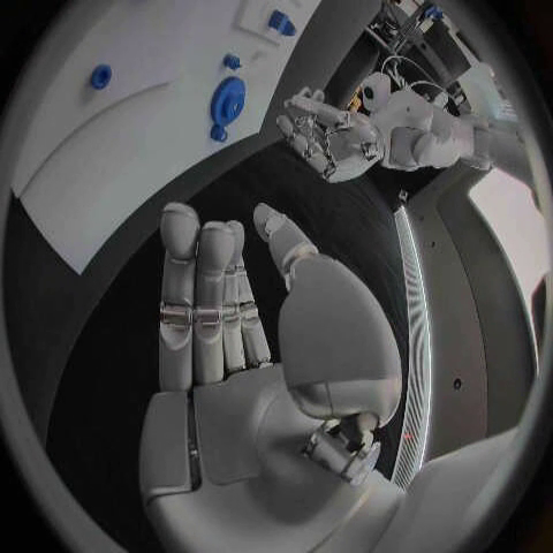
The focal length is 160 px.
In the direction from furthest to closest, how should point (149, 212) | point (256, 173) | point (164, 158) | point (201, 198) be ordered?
1. point (256, 173)
2. point (201, 198)
3. point (149, 212)
4. point (164, 158)

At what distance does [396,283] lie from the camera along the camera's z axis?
1291mm

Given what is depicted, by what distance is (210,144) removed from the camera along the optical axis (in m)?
0.194

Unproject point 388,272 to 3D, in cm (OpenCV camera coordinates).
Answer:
(114.2, -3.0, 126.8)

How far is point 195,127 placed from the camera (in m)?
0.145

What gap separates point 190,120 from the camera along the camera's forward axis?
0.433ft

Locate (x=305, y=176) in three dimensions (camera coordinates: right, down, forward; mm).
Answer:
(271, -638, 1132)

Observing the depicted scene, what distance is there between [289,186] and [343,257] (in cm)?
54.3

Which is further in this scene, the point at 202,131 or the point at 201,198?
the point at 201,198

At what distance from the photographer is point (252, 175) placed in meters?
0.894

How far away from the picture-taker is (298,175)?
1.095m

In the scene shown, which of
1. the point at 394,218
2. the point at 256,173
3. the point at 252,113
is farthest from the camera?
the point at 394,218

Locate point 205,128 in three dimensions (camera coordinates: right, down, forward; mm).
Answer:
(-90, -160, 163)

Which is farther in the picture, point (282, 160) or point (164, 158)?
point (282, 160)

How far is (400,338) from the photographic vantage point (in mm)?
1054

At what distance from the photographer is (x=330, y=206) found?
113.4 cm

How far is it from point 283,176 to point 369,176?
193.8cm

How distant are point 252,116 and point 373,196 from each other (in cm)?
221.9

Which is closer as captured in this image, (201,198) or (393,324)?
(201,198)

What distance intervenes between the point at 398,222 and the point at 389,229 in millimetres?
565

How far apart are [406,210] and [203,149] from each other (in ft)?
9.845

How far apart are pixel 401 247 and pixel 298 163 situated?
1.716 meters

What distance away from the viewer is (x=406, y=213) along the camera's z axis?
6.236 ft
